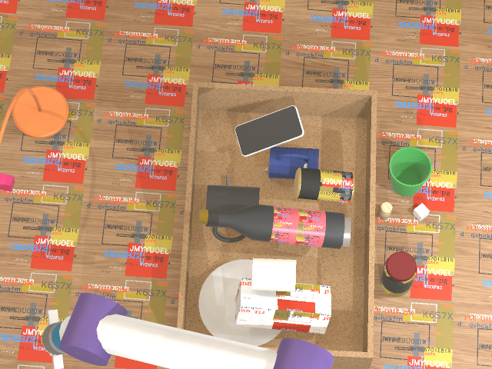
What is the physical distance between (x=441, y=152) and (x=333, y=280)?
390 mm

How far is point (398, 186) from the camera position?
3199 millimetres

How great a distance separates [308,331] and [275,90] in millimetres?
530

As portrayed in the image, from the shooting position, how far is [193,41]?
339.7 cm

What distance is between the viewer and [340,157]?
328.9 centimetres

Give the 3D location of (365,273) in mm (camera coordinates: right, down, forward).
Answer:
(254, 189, 3152)

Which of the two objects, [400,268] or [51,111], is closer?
[400,268]

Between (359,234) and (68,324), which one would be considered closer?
(68,324)

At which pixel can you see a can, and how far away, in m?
(324,185), 3.136 m

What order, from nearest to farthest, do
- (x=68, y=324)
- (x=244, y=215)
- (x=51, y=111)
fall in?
1. (x=68, y=324)
2. (x=244, y=215)
3. (x=51, y=111)

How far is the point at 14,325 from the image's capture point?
3137 millimetres

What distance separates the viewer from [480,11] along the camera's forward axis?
3.436 metres

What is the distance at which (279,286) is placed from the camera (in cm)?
301.8

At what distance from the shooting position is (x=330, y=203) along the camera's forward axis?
324.8 cm

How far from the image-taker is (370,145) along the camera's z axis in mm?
3193

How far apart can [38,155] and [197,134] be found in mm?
356

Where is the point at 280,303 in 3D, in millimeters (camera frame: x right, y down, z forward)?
(72, 244, 3050)

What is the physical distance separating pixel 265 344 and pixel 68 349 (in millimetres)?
582

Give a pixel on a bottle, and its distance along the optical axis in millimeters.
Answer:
(281, 224), 3069 millimeters
